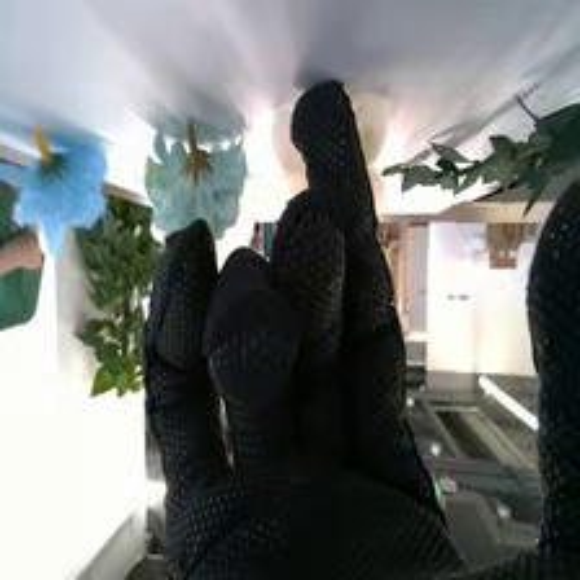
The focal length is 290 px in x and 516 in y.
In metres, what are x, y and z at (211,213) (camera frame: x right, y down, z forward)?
(-0.037, -0.019, 0.132)

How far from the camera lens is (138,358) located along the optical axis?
2.757m

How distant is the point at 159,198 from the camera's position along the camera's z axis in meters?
0.128

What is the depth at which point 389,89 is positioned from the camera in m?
0.112

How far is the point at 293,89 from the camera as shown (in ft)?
0.361

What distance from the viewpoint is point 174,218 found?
129 mm

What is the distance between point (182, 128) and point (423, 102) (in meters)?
0.106

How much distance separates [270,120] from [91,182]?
0.301 feet

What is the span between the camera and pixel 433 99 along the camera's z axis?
0.119m

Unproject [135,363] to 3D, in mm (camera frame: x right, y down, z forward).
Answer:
(-1486, 406, 2755)

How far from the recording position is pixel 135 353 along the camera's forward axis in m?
2.749

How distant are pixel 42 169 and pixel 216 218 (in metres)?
0.089

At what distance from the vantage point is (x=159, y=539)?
358.0cm

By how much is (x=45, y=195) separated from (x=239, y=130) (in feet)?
0.309

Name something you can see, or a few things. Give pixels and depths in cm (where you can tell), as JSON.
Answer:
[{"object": "leafy sprig", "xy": [511, 161]}, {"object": "teal flower", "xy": [195, 179], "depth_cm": 13.0}, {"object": "blue flower", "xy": [63, 187], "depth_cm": 14.0}]
